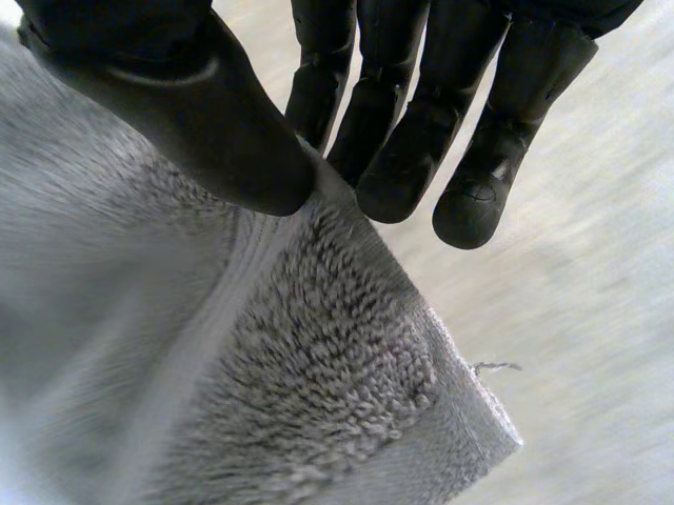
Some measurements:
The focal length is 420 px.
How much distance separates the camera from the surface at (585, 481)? Roughly 46.2 cm.
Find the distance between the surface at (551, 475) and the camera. Roughly 47.1 cm.
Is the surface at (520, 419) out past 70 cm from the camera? No.
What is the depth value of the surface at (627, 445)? Roughly 45.8 cm.
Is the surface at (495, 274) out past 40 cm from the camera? Yes.
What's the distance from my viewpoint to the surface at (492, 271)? Roughly 52.2 cm.
